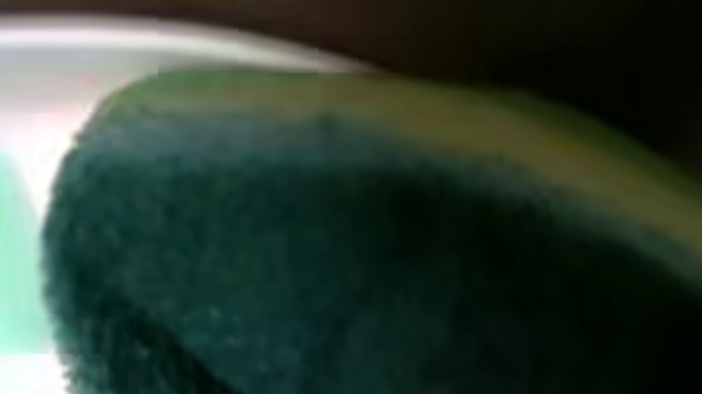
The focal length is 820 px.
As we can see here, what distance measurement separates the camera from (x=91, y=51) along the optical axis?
0.093 metres

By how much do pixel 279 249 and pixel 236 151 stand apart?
1.5 centimetres

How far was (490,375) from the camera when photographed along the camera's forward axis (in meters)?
0.071

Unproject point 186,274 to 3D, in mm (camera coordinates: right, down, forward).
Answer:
(-15, 7, 74)

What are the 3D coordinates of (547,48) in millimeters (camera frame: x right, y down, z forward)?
(27, -20, 114)

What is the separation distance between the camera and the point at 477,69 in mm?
112

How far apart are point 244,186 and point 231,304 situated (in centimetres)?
1.4

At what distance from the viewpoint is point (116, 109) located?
9.0cm

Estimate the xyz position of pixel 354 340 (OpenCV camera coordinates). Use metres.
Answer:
(0.000, 0.013, 0.072)

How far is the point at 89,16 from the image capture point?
0.097 metres

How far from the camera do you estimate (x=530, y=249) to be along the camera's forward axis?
8.3 cm

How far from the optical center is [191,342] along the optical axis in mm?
74

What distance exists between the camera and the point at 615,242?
85mm

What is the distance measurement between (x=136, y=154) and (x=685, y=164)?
84 millimetres

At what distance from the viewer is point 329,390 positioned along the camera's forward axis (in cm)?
7.2
